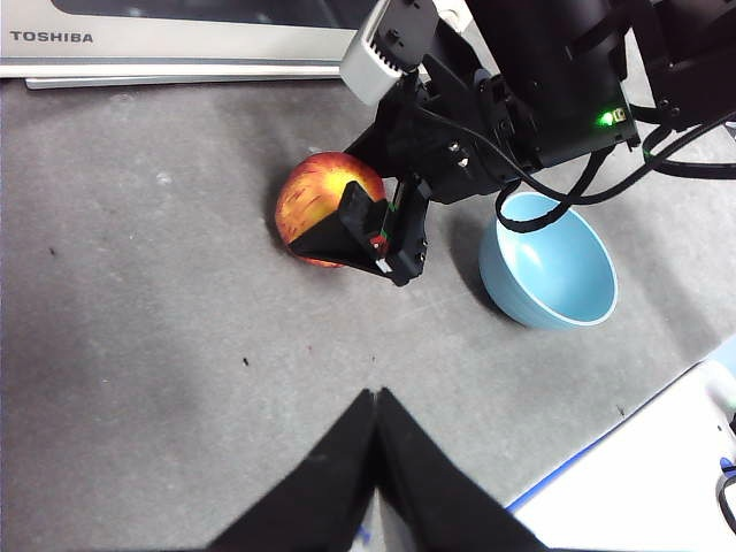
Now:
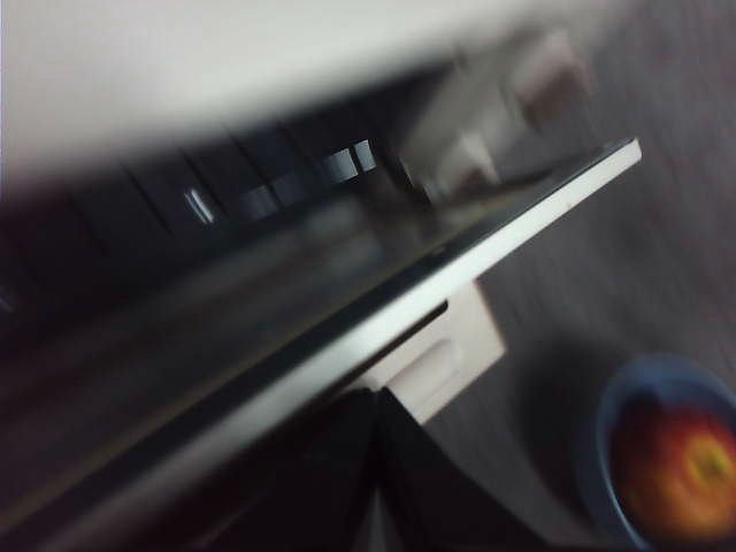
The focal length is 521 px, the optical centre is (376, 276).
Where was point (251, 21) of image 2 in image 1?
out of view
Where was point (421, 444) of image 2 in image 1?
on the gripper
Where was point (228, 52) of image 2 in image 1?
out of view
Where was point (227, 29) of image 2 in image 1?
out of view
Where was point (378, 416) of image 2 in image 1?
on the gripper
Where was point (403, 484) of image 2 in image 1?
on the gripper
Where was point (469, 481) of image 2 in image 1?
on the gripper
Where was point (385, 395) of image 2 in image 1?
on the gripper
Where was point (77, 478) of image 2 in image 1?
on the gripper
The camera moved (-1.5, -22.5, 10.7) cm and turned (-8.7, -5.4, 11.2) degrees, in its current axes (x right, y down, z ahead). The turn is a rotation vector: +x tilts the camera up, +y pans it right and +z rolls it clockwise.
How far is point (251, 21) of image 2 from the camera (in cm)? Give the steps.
Same point in image 1: out of view, so can't triangulate
Estimated depth ≈ 12.2 cm
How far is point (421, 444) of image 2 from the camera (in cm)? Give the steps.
Same point in image 1: it moves with the camera, so can't triangulate
Estimated depth ≈ 9.1 cm
